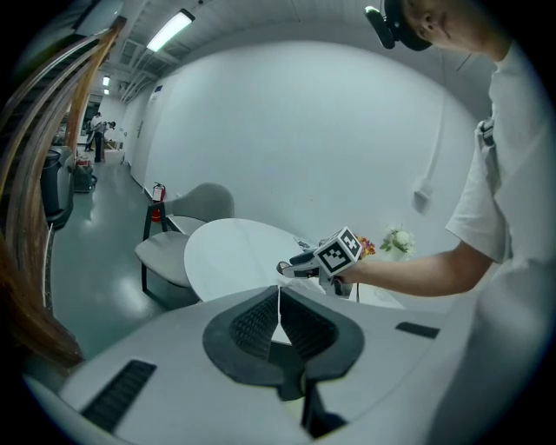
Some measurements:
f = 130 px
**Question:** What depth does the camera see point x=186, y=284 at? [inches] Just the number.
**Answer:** 19.9

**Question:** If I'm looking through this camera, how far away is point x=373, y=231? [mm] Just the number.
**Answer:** 613

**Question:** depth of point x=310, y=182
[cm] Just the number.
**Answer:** 69.9

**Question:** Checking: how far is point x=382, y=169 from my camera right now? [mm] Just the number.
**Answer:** 549

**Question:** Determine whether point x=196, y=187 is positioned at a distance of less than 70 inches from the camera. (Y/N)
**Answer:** Y

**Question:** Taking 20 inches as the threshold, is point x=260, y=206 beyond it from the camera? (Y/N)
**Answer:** Y

